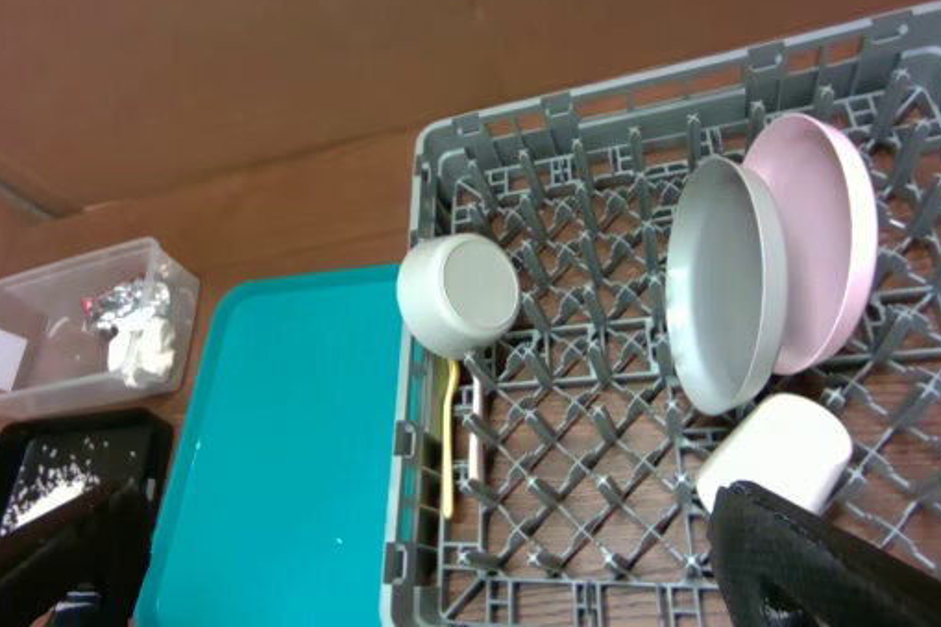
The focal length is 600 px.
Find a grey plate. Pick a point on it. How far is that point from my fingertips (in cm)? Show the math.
Where the fingertips would meet: at (428, 511), depth ≈ 9.5 cm
Grey plate: at (727, 254), depth ≈ 44.8 cm
Ahead = object depth − fingertip depth = 44.8 − 9.5 = 35.3 cm
Right of the fingertips ≈ 22.3 cm
Down from the fingertips ≈ -6.2 cm
Distance = √(ahead² + right² + down²) = √(35.3² + 22.3² + (-6.2)²) = 42.2 cm
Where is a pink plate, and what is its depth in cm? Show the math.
Position in the image: (801, 156)
Edges: (799, 114), (835, 352)
Size in the image = √((835 − 799)² + (352 − 114)²) = 241 px
Actual size ≈ 16.1 cm
Distance = focal length × actual size / size in the image = 600 × 16.1 / 241 = 40.1 cm
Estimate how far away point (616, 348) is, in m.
0.553
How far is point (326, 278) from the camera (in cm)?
72.3
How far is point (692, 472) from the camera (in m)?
0.481
